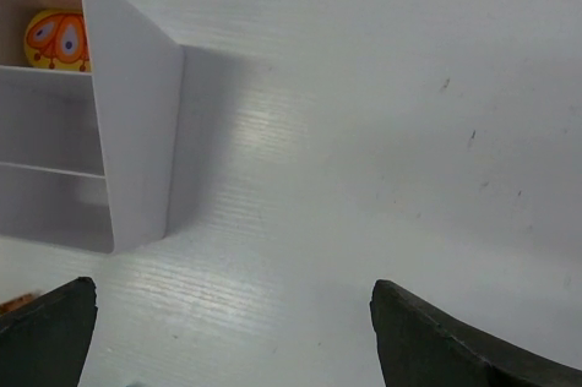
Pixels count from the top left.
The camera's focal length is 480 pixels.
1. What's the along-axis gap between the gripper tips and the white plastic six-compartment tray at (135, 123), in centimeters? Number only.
14.4
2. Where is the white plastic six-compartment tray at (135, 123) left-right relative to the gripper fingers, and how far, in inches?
2.4 left
